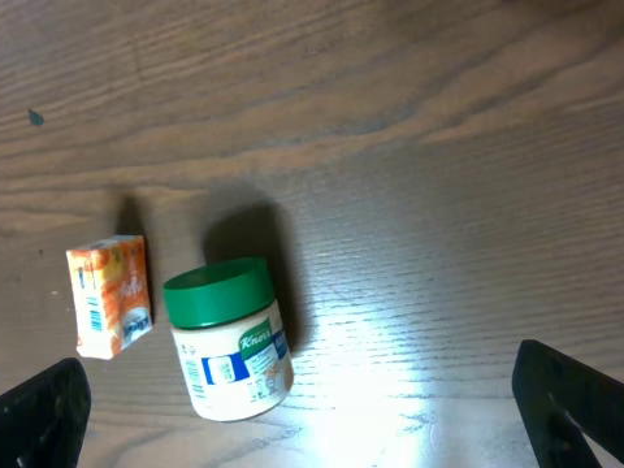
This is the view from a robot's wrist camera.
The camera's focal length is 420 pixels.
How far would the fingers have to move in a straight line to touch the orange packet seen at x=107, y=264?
21.6 cm
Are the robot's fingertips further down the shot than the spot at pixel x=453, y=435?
no
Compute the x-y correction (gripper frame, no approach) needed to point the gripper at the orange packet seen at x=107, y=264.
left 12.1 cm; down 6.2 cm
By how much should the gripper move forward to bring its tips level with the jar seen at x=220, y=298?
12.3 cm
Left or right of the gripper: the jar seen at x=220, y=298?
left
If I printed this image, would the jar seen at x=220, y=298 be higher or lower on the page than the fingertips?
higher
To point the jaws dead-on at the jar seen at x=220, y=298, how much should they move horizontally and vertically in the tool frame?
left 3.9 cm; down 5.8 cm
